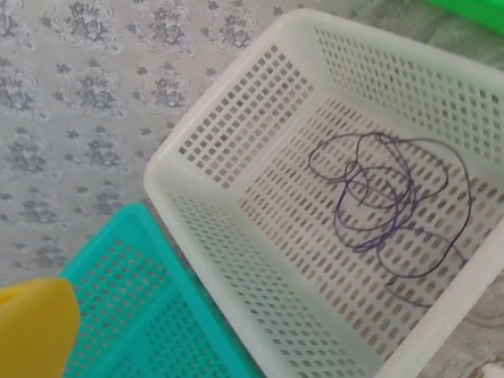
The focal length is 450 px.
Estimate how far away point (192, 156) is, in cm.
50.7
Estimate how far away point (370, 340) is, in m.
0.366
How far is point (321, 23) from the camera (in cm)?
47.1
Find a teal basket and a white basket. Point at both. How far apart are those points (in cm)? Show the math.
Teal basket: at (160, 317), depth ≈ 49.6 cm
White basket: at (250, 124), depth ≈ 52.7 cm
Offset across the image ≈ 23.7 cm
Depth offset = 52.7 - 49.6 = 3.1 cm
Total distance = √(offset across the image² + depth offset²) = √(23.7² + 3.1²) = 23.9 cm
